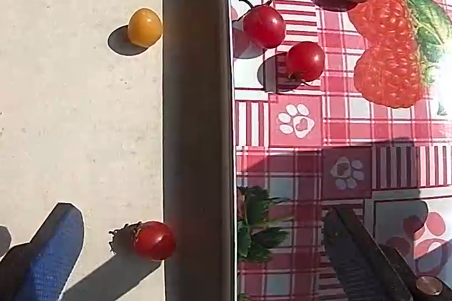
[request] Does the red stemmed tomato at (265, 26) exceed the width that fits between gripper fingers opened to 11 mm?
a. Yes
b. No
[reply] a. Yes
[request] The white tray at (21, 12) doesn't move. Which way, right or left, does the red stemmed tomato at (265, 26) need to travel in the image to reach it?
a. left
b. right
[reply] a. left
